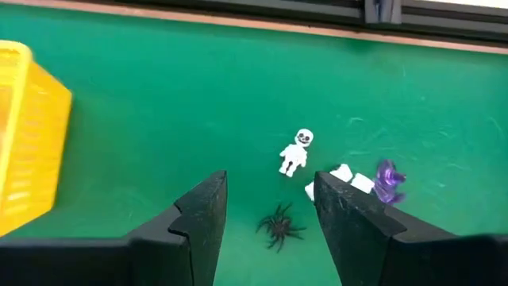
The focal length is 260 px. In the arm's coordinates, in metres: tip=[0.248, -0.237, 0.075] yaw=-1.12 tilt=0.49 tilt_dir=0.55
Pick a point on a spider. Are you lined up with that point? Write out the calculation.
Spider: at (278, 222)
Where the gripper would land: (273, 180)
Offset right in the picture: about 0.003 m
Offset up in the picture: about -0.029 m
Picture right, in the arm's axes = (cos(yaw), sin(yaw)) = (cos(-1.12), sin(-1.12)) = (0.436, -0.900)
Picture up, in the arm's axes = (-sin(yaw), cos(yaw)) = (0.900, 0.436)
Move = offset right * picture right + offset up * picture up = 0.003 * (0.436, -0.900) + (-0.029) * (0.900, 0.436) = (-0.025, -0.015) m
New position = tip + move = (0.248, -0.237) + (-0.025, -0.015) = (0.223, -0.252) m
Length of the move = sqrt((-0.025)^2 + (-0.015)^2) = 0.029 m
Lined up (within 0.02 m)? 0.029 >= 0.02, so no
